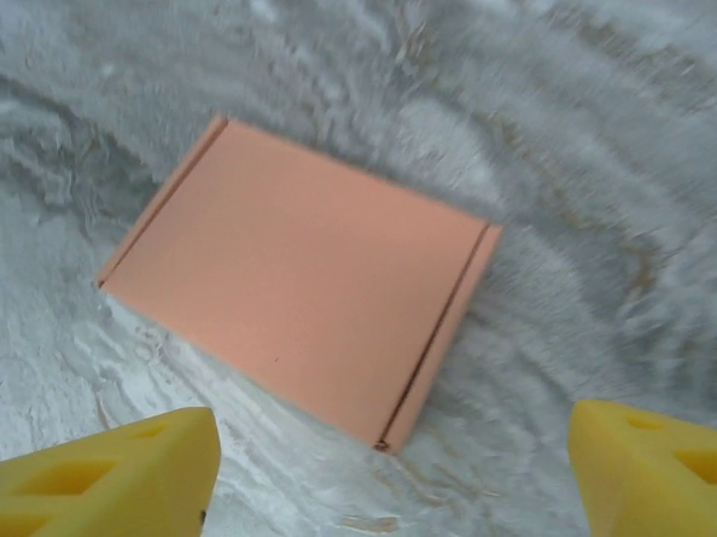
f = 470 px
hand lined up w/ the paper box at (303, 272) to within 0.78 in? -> No.
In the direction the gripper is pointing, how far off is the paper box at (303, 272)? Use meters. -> 0.108
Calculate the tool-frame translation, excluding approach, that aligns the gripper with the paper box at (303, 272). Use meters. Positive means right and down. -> (-0.036, 0.023)
